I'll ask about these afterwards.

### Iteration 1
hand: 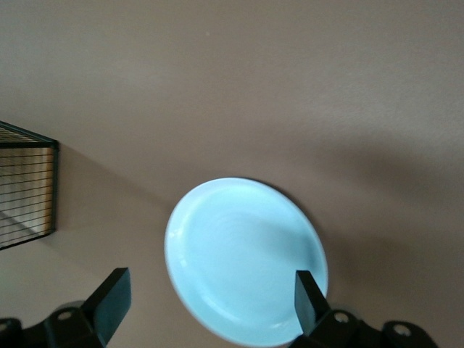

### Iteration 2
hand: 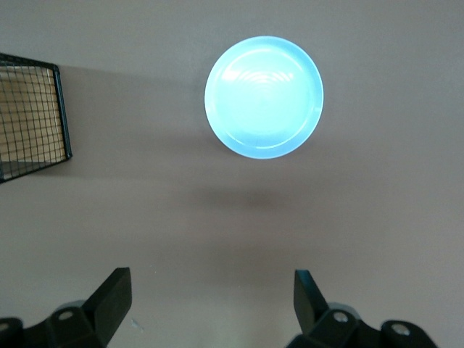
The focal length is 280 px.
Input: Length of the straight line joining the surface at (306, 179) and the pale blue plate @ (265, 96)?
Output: As the crow flies, the surface at (306, 179) to the pale blue plate @ (265, 96) is 6.2 in.
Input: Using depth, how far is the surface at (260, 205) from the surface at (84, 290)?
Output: The real-world distance between the surface at (260, 205) and the surface at (84, 290) is approximately 15.8 in.
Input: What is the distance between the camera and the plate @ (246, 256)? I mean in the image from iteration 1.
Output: The image puts the plate @ (246, 256) at a depth of 12.0 in.
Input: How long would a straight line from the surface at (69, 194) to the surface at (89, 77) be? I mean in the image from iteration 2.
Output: The distance separating the surface at (69, 194) and the surface at (89, 77) is roughly 8.4 in.
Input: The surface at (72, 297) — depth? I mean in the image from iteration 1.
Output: The surface at (72, 297) appears at a camera distance of 18.5 in.
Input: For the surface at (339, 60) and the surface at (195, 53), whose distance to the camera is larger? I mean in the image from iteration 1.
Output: As for the surface at (339, 60) and the surface at (195, 53), the farther away is the surface at (195, 53).
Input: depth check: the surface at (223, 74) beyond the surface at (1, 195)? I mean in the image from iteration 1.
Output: No.
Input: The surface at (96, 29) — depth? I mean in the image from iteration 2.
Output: Looking through the camera, the surface at (96, 29) is about 17.0 in away.
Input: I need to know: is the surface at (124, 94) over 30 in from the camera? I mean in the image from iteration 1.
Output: No.
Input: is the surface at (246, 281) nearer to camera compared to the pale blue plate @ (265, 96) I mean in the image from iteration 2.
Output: No.
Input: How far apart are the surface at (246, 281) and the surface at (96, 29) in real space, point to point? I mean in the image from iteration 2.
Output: Measured point to point, the surface at (246, 281) and the surface at (96, 29) are 20.0 in apart.
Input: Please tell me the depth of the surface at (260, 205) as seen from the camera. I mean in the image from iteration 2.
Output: From where the picture was taken, the surface at (260, 205) is about 19.8 in away.
